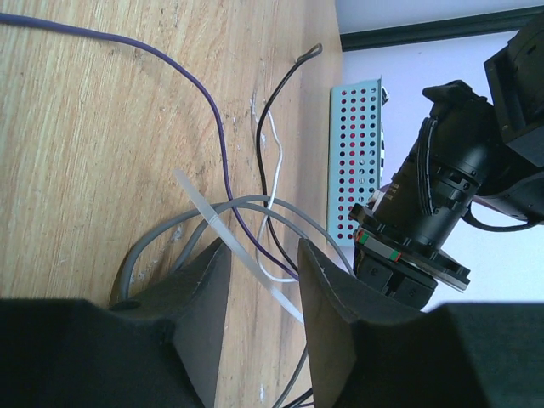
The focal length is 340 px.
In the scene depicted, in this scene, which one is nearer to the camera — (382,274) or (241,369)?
(241,369)

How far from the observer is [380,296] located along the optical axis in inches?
3.37

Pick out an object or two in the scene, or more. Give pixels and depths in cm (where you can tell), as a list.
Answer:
- white zip-tie strap (223, 235)
- table (242, 297): 20.5 cm

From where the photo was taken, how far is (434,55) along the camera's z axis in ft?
2.412

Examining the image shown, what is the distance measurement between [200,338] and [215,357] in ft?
0.098

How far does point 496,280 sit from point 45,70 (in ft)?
2.483

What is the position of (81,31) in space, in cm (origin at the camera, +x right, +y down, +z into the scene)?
(-5.1, -4.6, 8.7)

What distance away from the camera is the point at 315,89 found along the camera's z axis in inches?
17.34

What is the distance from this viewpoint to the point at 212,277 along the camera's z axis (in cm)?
9.9

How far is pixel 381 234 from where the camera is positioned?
0.235 meters

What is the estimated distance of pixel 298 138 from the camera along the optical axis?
34.4 cm

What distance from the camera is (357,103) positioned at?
54.8 centimetres

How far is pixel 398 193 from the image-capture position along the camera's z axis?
0.255m

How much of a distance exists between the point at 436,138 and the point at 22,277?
25.5 cm

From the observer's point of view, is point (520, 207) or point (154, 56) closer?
point (154, 56)

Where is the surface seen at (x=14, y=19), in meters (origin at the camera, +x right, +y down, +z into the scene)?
(-0.056, -0.040, 0.072)

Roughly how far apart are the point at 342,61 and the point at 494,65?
558 mm

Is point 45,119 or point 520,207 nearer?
point 45,119
